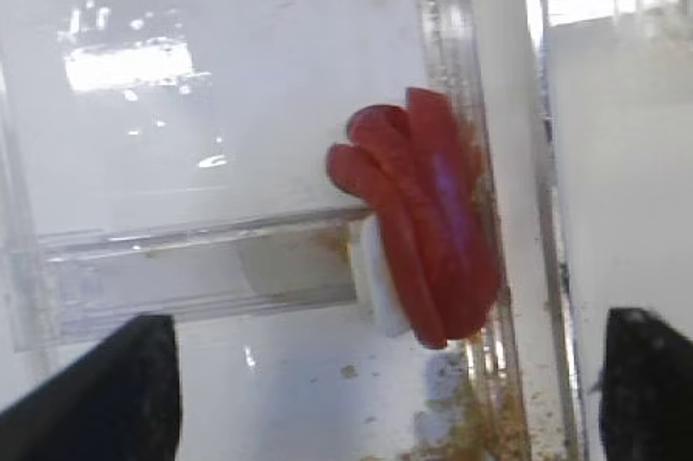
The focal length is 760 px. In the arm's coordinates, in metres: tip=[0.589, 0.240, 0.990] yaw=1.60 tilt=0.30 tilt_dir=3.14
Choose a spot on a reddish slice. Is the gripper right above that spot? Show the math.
Reddish slice: at (351, 170)
Spot straight below the gripper: (382, 256)
Gap right in the image ≈ -0.009 m
Gap up in the image ≈ 0.025 m
Image right, in the arm's axes = (cos(yaw), sin(yaw)) = (cos(1.60), sin(1.60)) = (-0.029, 1.000)
Image up, in the arm's axes = (-sin(yaw), cos(yaw)) = (-1.000, -0.029)
Move = gap right × image right + gap up × image up = -0.009 × (-0.029, 1.000) + 0.025 × (-1.000, -0.029) = (-0.025, -0.010) m
Goal = tip + move = (0.589, 0.240) + (-0.025, -0.010) = (0.564, 0.230) m
Distance to move = √((-0.025)² + (-0.010)²) = 0.027 m
Lined up (within 0.02 m)? 0.027 ≥ 0.02, so no
